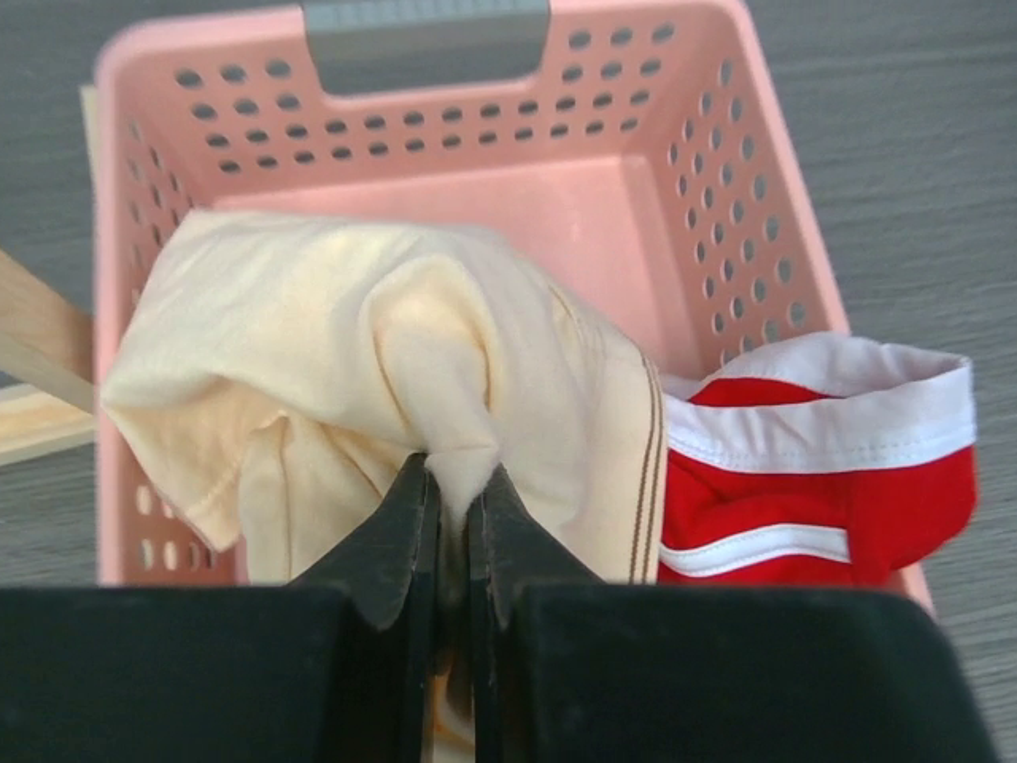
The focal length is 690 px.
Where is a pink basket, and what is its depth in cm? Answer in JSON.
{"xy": [612, 158], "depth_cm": 30.1}
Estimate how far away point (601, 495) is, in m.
0.166
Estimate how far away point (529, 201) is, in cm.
29.5
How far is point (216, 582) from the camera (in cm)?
23.5
